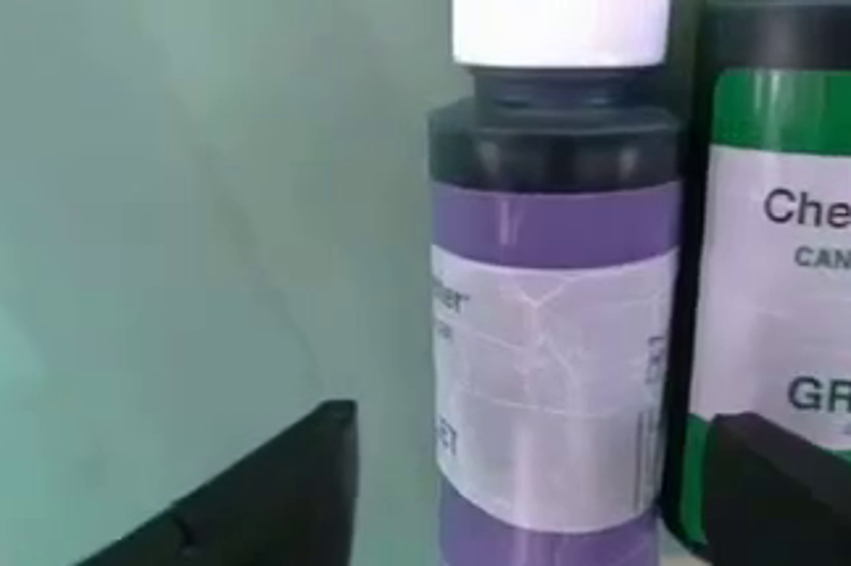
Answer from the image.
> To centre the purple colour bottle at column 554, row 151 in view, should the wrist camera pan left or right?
right
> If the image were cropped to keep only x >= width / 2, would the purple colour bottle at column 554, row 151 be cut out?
no
